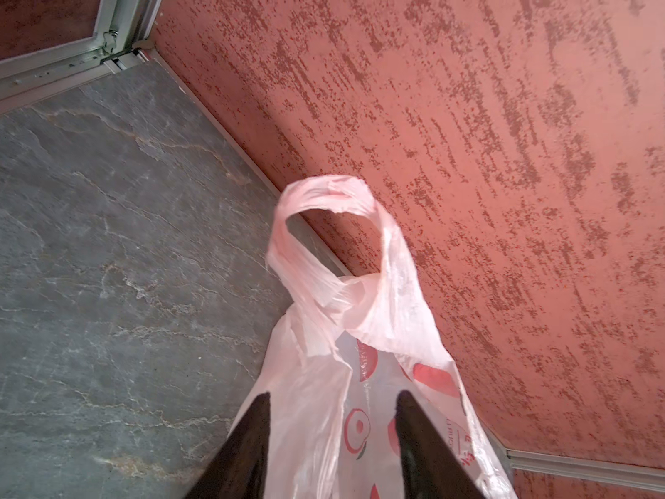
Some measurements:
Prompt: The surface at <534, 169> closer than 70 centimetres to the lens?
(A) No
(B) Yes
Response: (B)

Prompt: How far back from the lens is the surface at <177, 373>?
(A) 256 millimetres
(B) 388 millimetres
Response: (A)

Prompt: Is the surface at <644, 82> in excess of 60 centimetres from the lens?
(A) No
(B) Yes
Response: (A)

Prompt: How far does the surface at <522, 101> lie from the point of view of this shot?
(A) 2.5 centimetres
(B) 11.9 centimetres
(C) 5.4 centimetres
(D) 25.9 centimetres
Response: (D)

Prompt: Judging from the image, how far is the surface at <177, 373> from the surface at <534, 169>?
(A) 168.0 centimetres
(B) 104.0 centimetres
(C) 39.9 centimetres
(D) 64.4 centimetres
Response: (C)

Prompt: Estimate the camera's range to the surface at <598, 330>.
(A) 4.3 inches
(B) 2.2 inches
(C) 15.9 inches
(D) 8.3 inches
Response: (C)

